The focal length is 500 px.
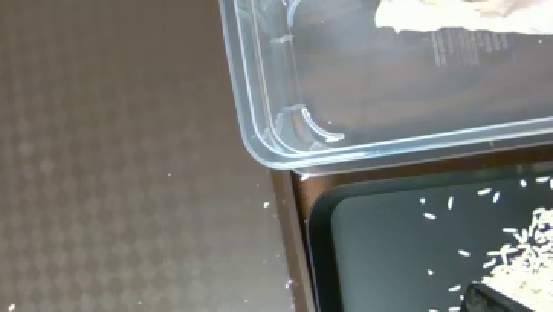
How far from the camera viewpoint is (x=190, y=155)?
34.0 centimetres

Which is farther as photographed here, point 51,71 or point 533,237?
point 51,71

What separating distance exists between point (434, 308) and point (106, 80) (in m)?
0.266

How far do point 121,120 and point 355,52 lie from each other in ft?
0.555

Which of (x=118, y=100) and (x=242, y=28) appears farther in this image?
(x=118, y=100)

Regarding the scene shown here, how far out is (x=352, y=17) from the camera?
0.317 meters

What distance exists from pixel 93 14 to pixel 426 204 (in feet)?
0.877

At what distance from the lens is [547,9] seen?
0.933 ft

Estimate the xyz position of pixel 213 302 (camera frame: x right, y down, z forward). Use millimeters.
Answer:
(-43, 98, 333)

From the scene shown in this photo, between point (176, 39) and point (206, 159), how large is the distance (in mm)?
89

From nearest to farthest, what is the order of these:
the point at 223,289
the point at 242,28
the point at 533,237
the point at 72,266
the point at 242,28, the point at 533,237, the point at 223,289, the point at 72,266

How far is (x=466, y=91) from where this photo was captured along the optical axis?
0.999 ft

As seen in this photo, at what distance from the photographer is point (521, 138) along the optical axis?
0.987ft

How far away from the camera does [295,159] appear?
0.746ft

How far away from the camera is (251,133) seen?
0.227 meters

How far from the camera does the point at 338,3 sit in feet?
1.045

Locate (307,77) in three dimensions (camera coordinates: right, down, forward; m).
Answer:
(0.019, -0.050, 0.322)

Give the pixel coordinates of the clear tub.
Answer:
[257, 132]
